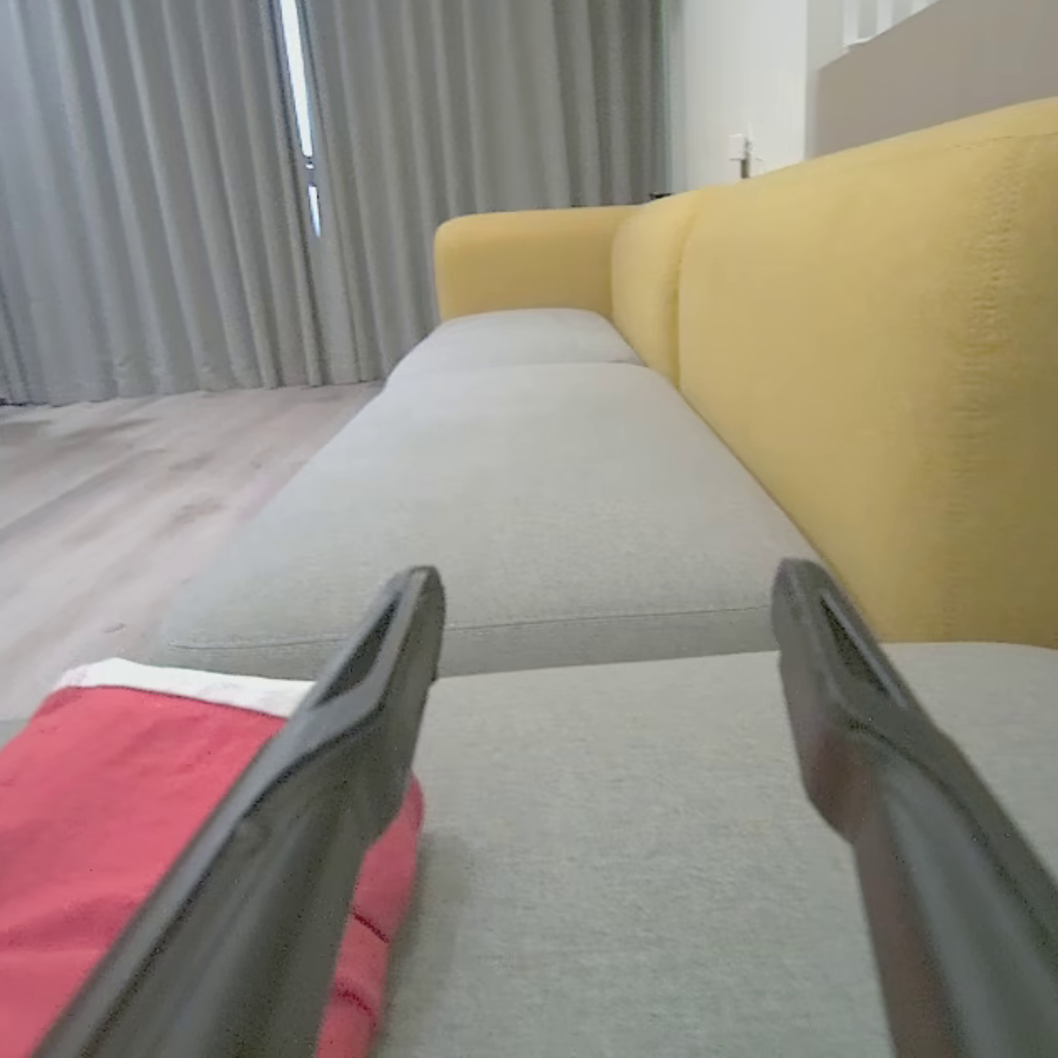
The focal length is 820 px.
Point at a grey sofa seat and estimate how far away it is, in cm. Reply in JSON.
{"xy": [539, 479], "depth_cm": 81.8}
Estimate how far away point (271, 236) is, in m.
3.435
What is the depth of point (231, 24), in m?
3.176
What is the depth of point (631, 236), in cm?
224.4
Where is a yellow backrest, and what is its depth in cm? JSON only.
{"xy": [1022, 309], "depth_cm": 52.1}
